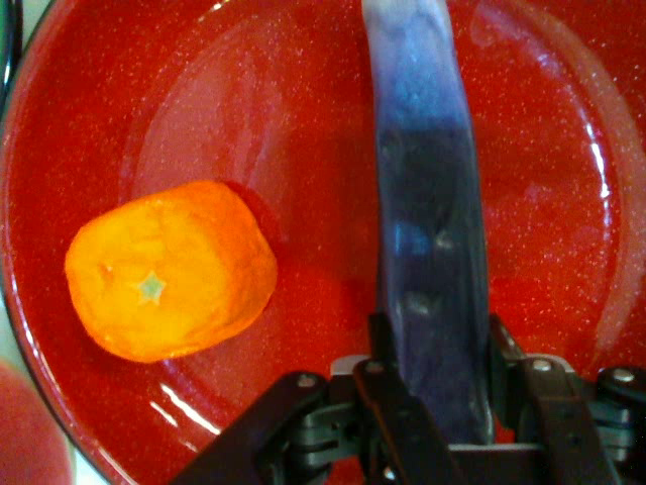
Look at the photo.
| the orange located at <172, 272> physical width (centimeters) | 7 |
